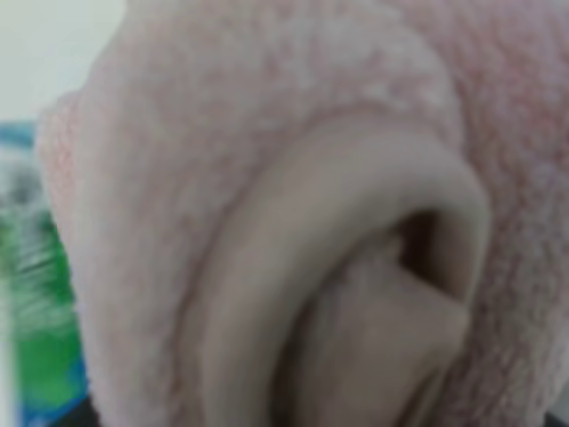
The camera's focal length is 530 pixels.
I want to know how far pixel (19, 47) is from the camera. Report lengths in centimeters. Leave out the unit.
25
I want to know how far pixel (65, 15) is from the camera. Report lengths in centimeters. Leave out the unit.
22
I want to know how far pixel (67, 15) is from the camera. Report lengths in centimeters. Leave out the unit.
22
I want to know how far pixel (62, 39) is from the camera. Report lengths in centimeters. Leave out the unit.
23
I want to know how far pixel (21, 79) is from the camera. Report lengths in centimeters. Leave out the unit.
25
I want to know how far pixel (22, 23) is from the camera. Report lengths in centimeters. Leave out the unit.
24
